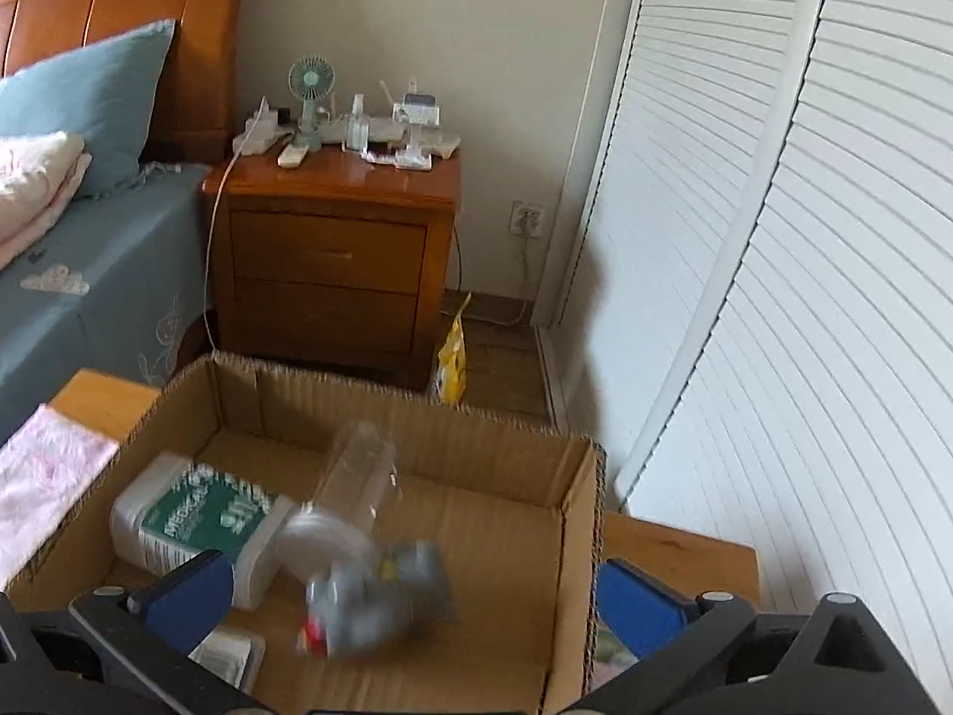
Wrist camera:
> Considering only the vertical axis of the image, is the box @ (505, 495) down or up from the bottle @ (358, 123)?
Down.
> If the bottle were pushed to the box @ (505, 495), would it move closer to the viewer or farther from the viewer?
Closer.
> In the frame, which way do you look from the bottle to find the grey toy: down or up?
Down.
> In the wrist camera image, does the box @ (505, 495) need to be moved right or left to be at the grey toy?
Left.
